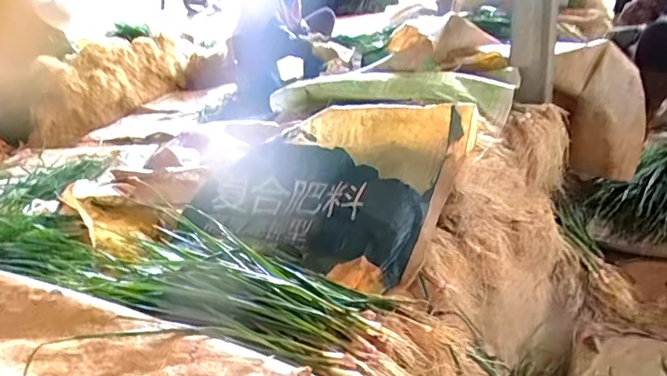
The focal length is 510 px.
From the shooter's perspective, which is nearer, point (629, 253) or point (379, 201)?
point (379, 201)

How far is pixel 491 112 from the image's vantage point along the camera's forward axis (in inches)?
41.41

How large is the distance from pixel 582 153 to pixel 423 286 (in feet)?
2.084

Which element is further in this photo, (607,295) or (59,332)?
(607,295)

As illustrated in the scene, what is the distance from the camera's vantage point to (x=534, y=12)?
42.14 inches

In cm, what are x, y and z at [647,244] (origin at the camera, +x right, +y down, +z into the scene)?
(75.6, 13.5, 123.5)

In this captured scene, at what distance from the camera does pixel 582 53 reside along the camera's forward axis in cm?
119.5

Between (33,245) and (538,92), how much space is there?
1.155 metres

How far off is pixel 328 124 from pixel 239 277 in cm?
36.7

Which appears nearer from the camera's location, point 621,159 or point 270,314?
point 270,314

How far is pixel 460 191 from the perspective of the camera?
2.859ft

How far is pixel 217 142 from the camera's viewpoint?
5.423 ft

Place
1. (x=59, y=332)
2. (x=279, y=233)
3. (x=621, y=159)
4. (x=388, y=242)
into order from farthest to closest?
1. (x=621, y=159)
2. (x=279, y=233)
3. (x=388, y=242)
4. (x=59, y=332)

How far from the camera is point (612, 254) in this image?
1227 mm

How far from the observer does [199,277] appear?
0.651m

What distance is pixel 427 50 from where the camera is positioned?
1.178 meters

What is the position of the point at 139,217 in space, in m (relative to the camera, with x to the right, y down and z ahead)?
(-0.508, 0.078, 1.345)

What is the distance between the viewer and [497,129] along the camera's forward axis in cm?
101.1

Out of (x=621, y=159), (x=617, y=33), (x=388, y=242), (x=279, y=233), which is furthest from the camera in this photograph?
(x=617, y=33)

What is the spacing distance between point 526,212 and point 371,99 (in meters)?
0.403

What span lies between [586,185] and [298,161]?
816 millimetres

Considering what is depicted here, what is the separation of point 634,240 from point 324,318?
3.170ft

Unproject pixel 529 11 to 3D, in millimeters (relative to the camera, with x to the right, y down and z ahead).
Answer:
(411, -370, 1075)
